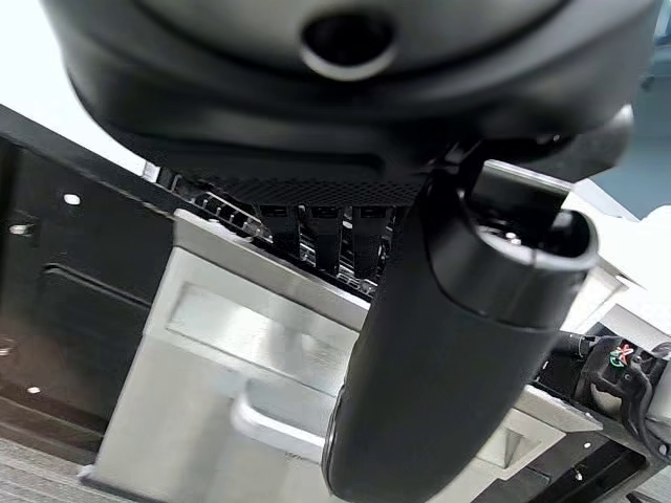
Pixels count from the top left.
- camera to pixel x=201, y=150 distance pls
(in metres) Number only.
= 0.064
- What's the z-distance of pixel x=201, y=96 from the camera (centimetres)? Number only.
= 5.5
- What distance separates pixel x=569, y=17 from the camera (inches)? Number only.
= 1.5
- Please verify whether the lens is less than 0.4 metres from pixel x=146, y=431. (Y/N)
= Y
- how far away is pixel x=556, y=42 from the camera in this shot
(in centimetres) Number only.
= 4.2
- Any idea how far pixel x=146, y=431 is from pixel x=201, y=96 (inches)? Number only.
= 10.5
